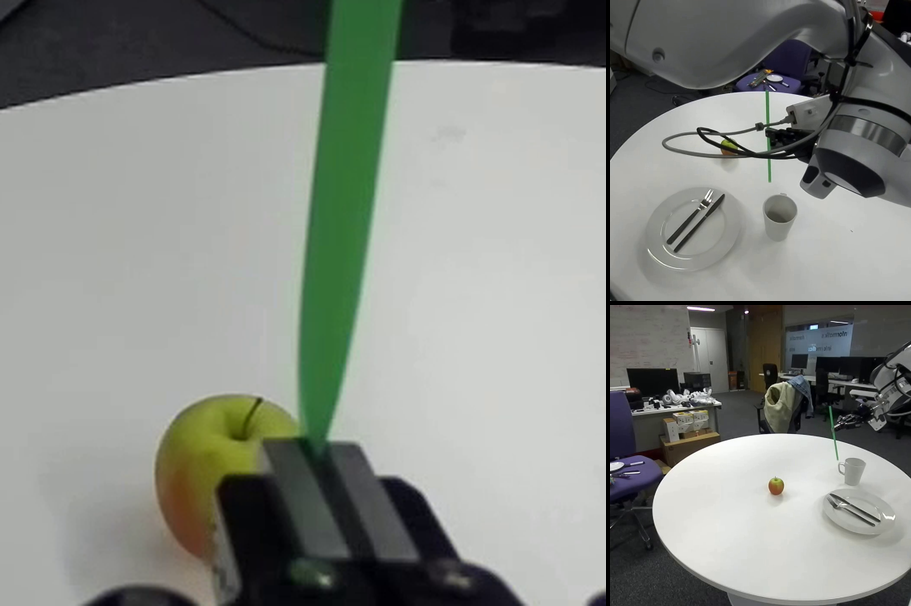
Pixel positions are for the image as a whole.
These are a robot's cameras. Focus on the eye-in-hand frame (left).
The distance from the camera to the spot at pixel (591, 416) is 59 centimetres.
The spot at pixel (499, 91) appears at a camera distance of 90 centimetres.
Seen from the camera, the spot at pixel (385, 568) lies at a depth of 13 centimetres.
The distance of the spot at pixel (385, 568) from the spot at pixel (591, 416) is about 48 centimetres.
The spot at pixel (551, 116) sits 86 centimetres from the camera.
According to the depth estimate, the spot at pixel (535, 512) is 54 centimetres from the camera.
